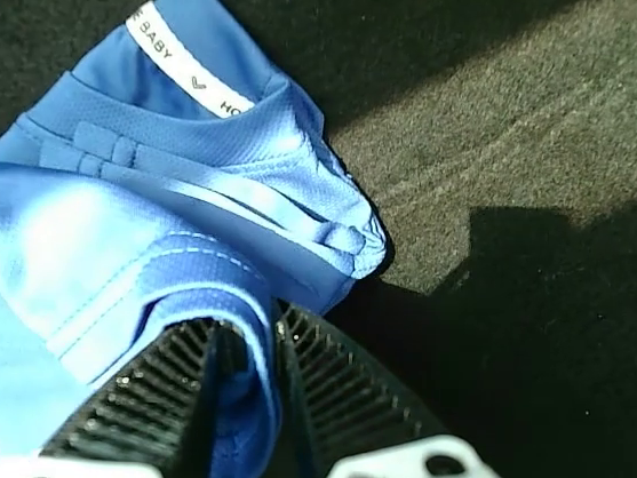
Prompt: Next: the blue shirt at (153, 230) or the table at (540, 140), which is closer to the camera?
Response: The blue shirt

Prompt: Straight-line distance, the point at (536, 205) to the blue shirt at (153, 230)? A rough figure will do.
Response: 13 cm

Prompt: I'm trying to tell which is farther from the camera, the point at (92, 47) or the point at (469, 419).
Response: The point at (469, 419)

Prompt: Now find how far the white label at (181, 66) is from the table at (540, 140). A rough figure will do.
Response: 12 cm

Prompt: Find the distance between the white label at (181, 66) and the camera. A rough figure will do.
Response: 17 cm

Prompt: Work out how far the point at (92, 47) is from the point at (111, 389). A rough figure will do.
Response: 13 cm

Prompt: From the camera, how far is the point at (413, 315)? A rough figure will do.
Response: 20 cm

